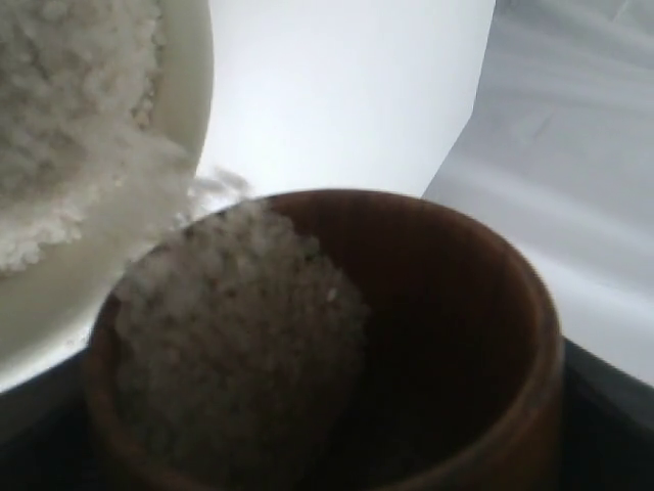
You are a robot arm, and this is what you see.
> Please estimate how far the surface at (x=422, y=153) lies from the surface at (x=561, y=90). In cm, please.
Approx. 42.9 centimeters
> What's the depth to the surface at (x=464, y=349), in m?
Approx. 0.108 meters
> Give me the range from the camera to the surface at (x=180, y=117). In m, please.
Approx. 0.152 meters
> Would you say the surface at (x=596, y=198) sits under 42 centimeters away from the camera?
No
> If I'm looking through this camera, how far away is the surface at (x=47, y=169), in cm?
Approx. 13.5 centimeters
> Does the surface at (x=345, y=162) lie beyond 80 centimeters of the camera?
No
